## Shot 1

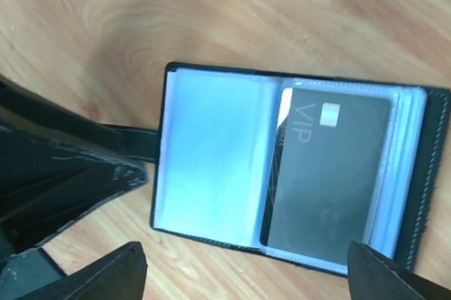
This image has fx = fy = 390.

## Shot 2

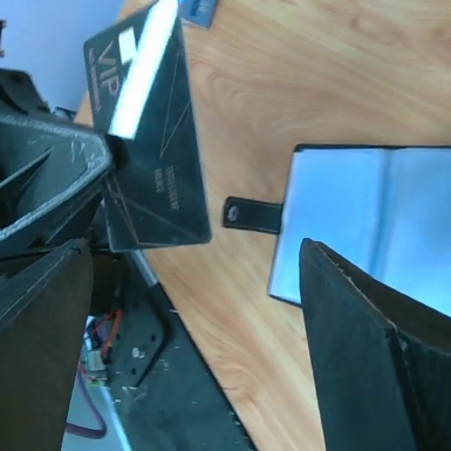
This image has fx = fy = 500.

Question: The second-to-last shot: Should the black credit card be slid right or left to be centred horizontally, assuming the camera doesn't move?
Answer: Left.

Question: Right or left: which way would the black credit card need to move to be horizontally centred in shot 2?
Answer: Right.

